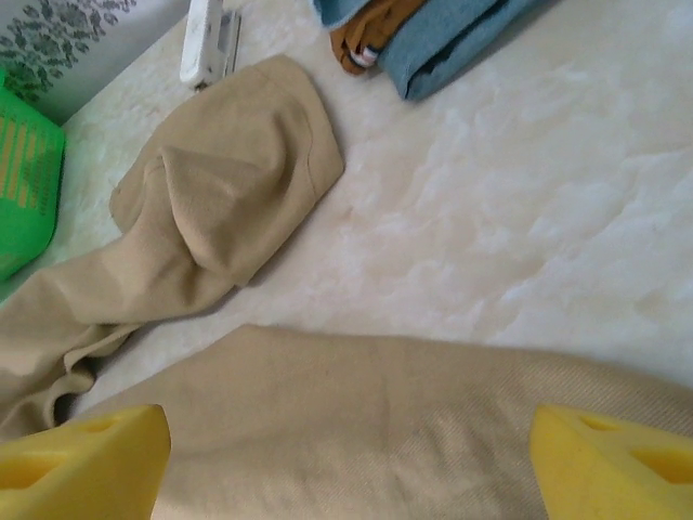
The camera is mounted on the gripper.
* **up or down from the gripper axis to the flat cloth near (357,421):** down
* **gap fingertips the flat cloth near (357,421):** 12 cm
